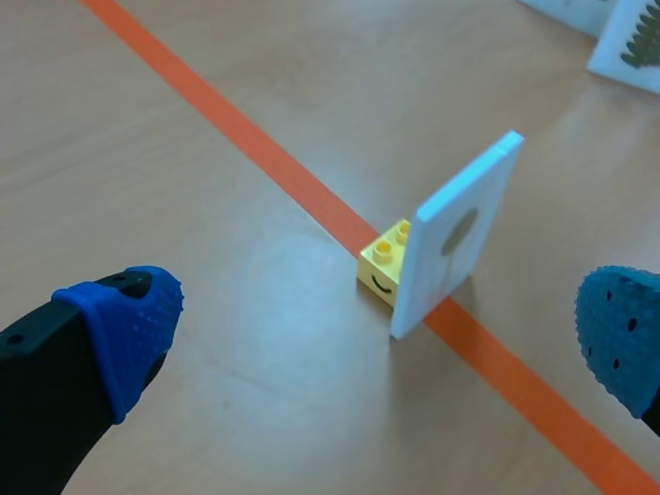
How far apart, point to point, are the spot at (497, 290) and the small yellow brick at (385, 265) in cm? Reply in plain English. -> The straight-line distance between the spot at (497, 290) and the small yellow brick at (385, 265) is 6.0 centimeters.
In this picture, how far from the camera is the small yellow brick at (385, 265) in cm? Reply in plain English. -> From the viewpoint of this photo, the small yellow brick at (385, 265) is 22.4 centimeters away.
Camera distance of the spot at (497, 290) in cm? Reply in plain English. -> The spot at (497, 290) has a depth from the camera of 24.0 centimeters.
